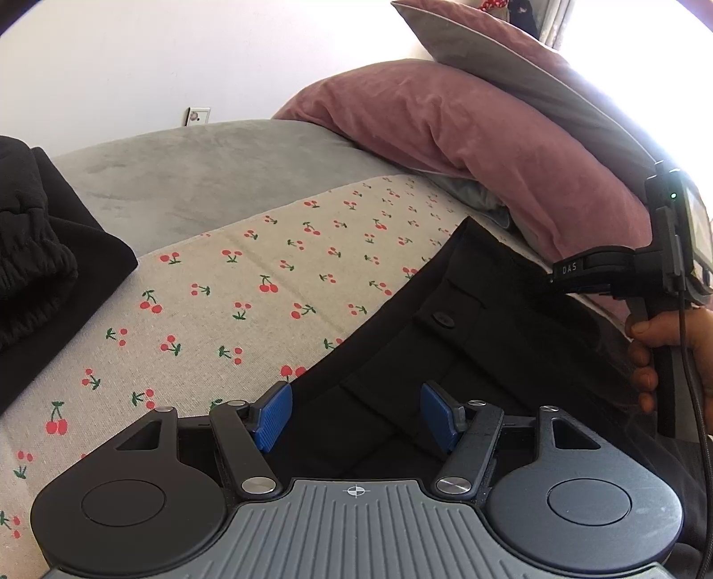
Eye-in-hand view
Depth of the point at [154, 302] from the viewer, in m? Around 0.157 m.
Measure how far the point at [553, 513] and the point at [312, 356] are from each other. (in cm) Roughly 14.4 cm in a straight line.
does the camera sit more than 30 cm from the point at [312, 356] No
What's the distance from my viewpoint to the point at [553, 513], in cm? Its depth is about 4.5 cm.
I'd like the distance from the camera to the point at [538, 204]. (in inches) Approximately 14.6 in.
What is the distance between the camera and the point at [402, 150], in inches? Around 16.9 in.
